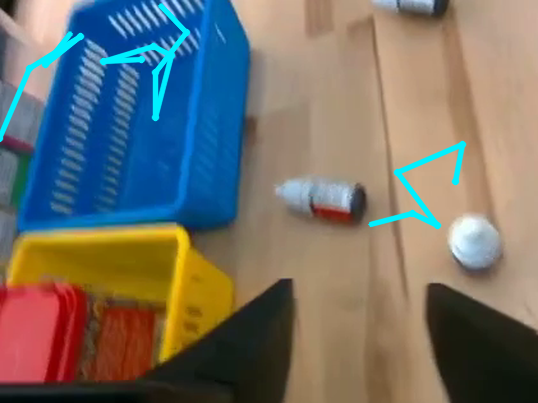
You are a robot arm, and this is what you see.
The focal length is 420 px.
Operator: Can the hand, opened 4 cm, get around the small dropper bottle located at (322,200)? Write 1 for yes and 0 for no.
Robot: 1
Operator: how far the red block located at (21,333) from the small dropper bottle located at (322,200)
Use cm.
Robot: 13.3 cm
